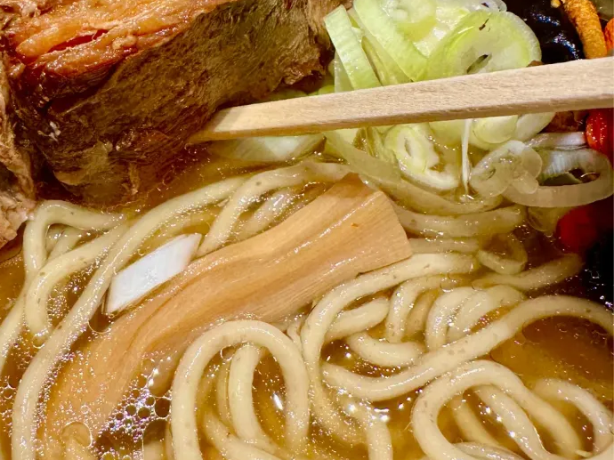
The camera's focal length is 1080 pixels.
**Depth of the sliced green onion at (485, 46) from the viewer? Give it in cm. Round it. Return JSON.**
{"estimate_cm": 18}

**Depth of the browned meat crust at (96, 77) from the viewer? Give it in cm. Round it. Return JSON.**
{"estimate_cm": 16}

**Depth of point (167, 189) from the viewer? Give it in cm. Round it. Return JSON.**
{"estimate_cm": 18}

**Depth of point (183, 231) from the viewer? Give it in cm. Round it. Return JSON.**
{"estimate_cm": 18}

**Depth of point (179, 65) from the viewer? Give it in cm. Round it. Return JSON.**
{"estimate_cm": 16}

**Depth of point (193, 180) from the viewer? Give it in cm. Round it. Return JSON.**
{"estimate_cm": 18}

